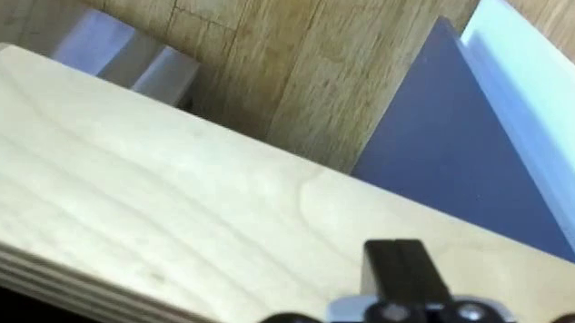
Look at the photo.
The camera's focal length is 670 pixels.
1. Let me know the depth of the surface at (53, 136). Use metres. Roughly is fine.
0.19 meters
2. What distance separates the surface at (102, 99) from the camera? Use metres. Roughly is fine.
0.22 meters
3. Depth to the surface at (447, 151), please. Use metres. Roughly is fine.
0.90 meters
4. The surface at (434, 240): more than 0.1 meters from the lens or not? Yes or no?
yes
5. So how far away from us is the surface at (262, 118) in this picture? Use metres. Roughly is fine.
1.51 meters
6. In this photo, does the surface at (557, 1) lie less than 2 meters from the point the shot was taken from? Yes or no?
yes
